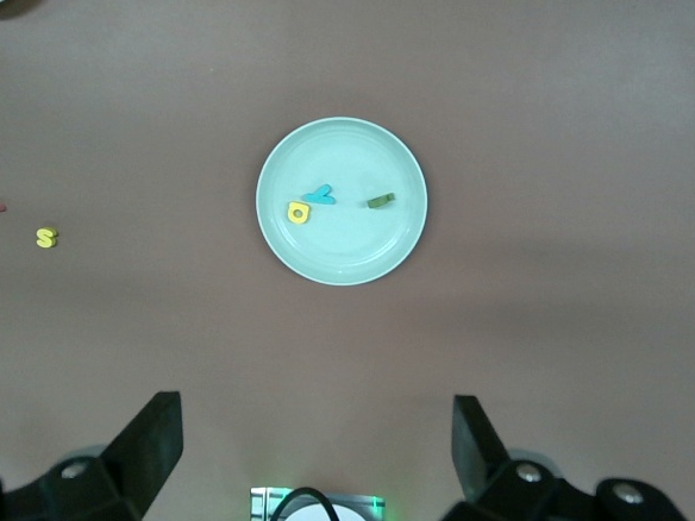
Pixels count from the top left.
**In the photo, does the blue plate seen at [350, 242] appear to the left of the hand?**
no

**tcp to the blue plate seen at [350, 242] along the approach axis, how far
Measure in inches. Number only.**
16.0

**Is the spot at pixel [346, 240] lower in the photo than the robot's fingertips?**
no

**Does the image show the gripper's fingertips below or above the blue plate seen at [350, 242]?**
below

